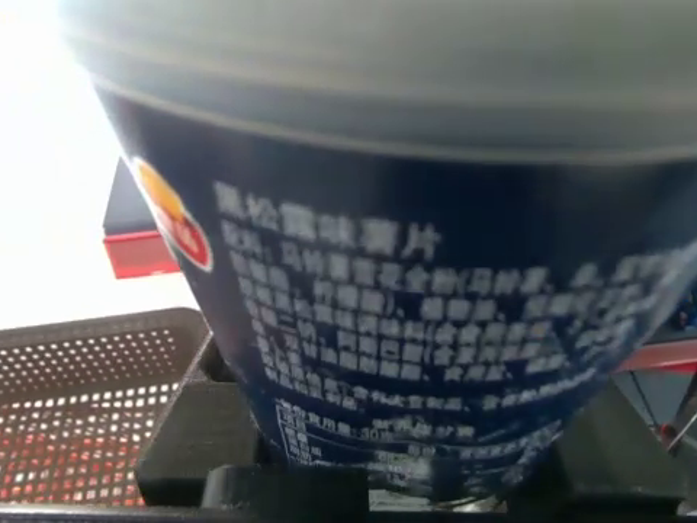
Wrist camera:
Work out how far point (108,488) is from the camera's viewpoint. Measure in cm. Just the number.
41.0

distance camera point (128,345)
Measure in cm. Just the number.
42.2

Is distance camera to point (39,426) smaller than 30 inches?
yes

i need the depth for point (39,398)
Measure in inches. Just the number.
17.3

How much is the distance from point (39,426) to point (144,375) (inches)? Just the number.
4.1

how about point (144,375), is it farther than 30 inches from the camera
no

